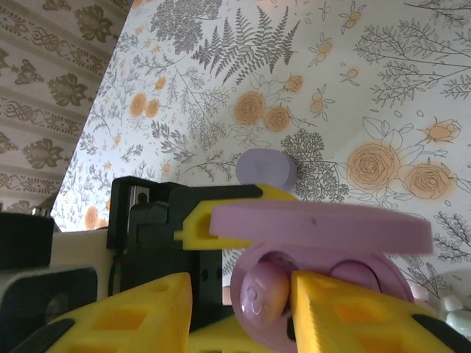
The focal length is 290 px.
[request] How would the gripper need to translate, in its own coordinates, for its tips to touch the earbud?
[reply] 0.5 centimetres right, 0.3 centimetres down, 0.2 centimetres back
